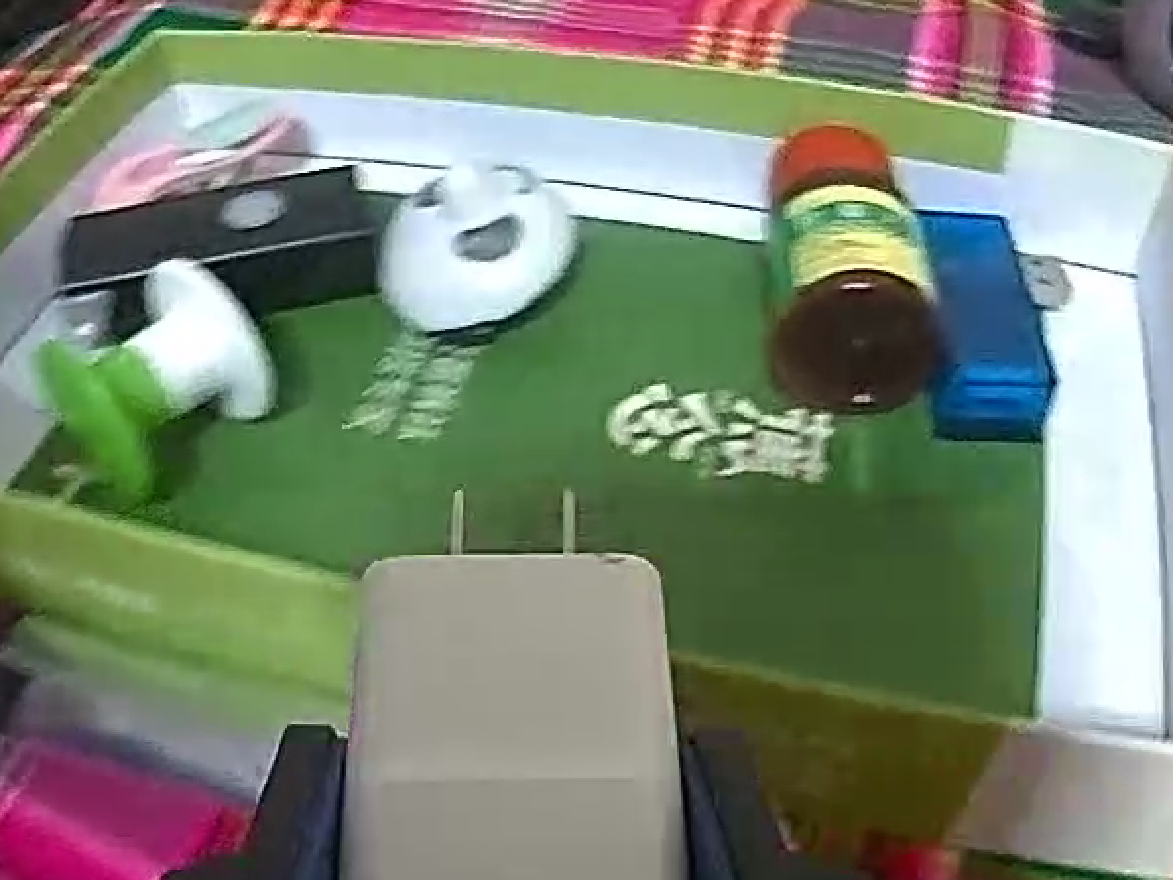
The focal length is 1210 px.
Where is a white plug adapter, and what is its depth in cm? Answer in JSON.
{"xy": [508, 751], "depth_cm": 11.1}
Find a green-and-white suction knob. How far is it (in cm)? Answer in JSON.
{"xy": [156, 377], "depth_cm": 20.4}
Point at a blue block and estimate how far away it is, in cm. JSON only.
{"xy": [992, 329], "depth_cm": 20.8}
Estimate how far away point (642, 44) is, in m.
0.322
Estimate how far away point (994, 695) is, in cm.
17.4
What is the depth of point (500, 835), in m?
0.106
